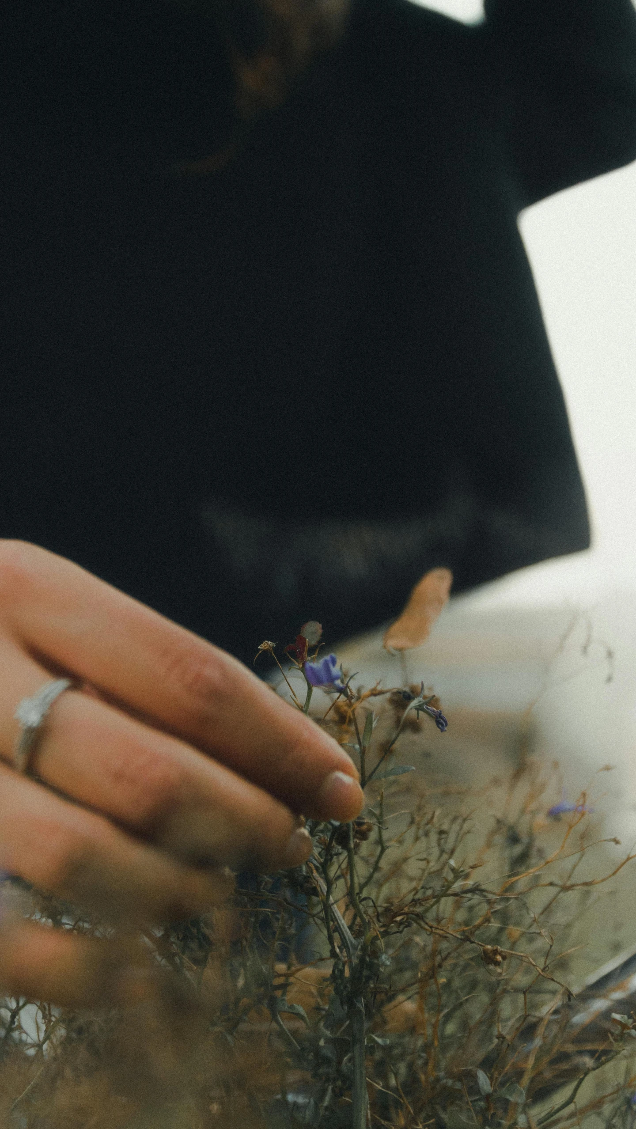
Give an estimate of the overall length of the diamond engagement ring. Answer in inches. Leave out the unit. 0.7
